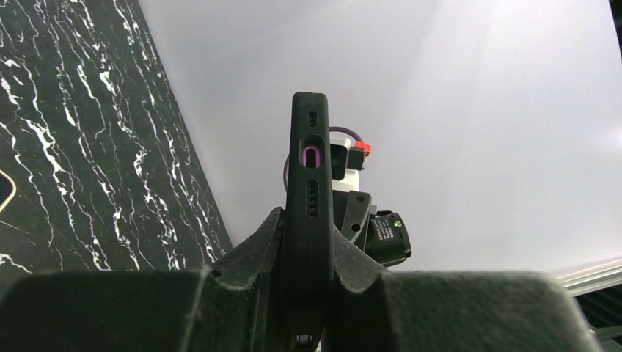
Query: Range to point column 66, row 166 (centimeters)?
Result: about 37.3 centimeters
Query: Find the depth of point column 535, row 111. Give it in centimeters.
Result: about 70.2 centimeters
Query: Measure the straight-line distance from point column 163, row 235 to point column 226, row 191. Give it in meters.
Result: about 0.296 meters
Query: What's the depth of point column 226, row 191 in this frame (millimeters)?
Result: about 799 millimeters
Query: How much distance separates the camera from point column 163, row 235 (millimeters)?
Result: about 512 millimeters
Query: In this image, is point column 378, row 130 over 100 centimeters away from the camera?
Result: nope
